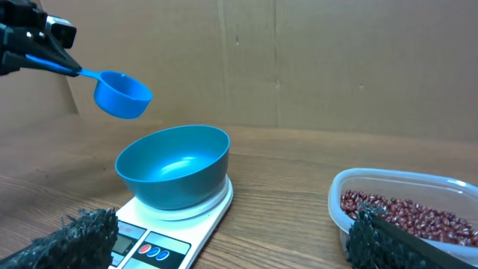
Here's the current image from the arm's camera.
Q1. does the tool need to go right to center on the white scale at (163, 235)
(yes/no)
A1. No

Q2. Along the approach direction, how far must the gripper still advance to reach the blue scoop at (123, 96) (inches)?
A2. 10.7 in

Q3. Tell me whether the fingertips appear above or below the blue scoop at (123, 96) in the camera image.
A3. Below

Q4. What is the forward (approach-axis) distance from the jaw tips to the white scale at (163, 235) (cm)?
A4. 15.7 cm

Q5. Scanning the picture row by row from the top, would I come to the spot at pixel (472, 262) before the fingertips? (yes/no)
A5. No

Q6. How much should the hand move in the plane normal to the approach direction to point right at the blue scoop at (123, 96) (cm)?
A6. Left: 16.8 cm, down: 2.7 cm

